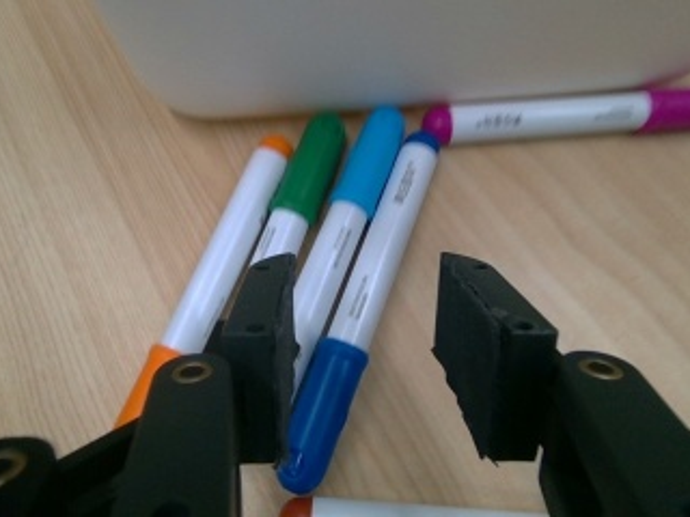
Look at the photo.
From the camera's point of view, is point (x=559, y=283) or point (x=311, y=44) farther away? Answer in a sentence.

Ranking point (x=311, y=44) and point (x=559, y=283) by depth, the farther comes out as point (x=559, y=283).

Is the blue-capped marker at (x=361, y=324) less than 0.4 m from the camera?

yes

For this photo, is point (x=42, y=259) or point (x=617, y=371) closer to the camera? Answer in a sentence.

When point (x=42, y=259) and point (x=617, y=371) are compared by distance to the camera, the closer is point (x=617, y=371).

